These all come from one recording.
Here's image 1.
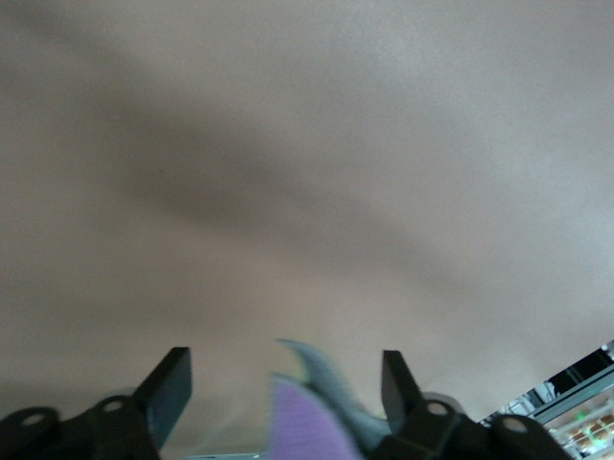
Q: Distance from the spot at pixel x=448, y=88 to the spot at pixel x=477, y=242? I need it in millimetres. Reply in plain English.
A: The real-world distance between the spot at pixel x=477, y=242 and the spot at pixel x=448, y=88 is approximately 279 millimetres.
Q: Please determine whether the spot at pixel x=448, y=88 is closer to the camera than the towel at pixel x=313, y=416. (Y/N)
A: N.
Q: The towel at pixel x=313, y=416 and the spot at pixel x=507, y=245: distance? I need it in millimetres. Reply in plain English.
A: Taking depth into account, the towel at pixel x=313, y=416 and the spot at pixel x=507, y=245 are 509 millimetres apart.
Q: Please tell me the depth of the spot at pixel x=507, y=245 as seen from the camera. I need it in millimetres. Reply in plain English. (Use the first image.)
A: From the look of it, the spot at pixel x=507, y=245 is 603 millimetres from the camera.
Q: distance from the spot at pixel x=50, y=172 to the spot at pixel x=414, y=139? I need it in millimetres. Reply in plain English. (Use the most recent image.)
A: As the crow flies, the spot at pixel x=50, y=172 to the spot at pixel x=414, y=139 is 358 millimetres.
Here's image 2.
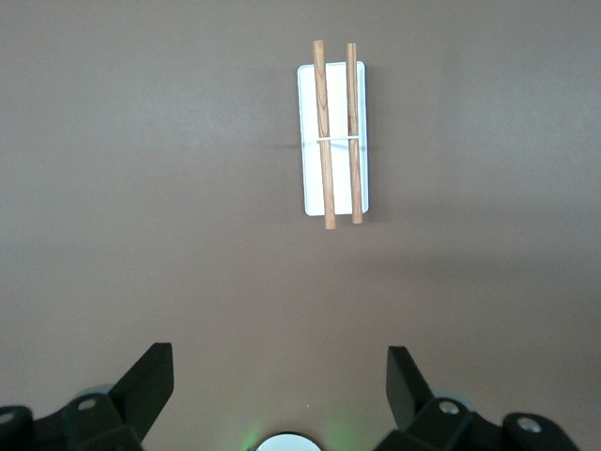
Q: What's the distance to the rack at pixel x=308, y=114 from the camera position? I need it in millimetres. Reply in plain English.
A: From where the picture was taken, the rack at pixel x=308, y=114 is about 590 millimetres away.
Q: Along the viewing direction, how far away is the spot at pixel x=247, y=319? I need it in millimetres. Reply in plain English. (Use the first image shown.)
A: In camera coordinates, the spot at pixel x=247, y=319 has a depth of 538 millimetres.
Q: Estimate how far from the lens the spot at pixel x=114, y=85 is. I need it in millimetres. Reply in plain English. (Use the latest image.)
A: From where the picture was taken, the spot at pixel x=114, y=85 is about 602 millimetres away.
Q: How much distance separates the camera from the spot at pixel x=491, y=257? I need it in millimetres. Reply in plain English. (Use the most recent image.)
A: From the lens, the spot at pixel x=491, y=257 is about 624 millimetres away.
